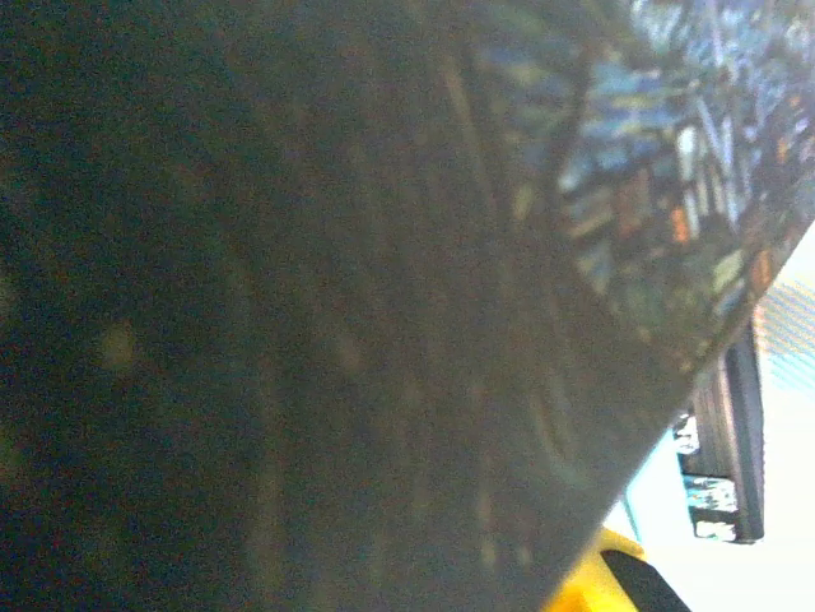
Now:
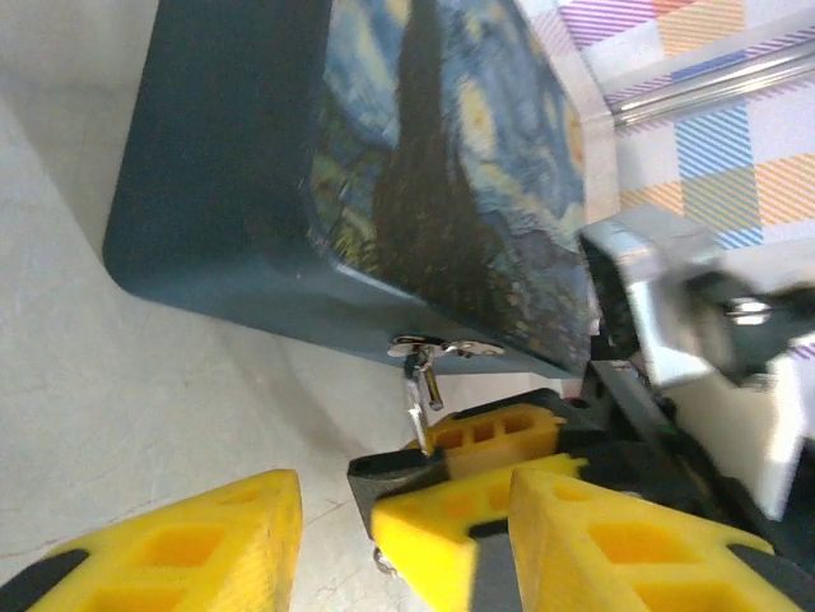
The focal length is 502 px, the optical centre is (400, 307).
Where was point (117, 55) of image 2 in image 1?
out of view
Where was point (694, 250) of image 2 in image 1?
moved
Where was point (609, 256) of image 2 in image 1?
moved
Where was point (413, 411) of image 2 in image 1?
moved
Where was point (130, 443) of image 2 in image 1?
out of view
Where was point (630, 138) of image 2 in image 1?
out of view
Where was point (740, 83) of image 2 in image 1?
out of view
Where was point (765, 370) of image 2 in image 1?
moved
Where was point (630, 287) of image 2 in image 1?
moved
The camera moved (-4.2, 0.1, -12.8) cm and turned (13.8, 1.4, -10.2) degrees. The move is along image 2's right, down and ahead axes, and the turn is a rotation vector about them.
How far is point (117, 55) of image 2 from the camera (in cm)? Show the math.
Match in image 1: out of view, so can't triangulate
Estimated depth ≈ 13.4 cm
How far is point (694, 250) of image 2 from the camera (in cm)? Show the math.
Match in image 1: it moved, so can't triangulate
Estimated depth ≈ 11.5 cm
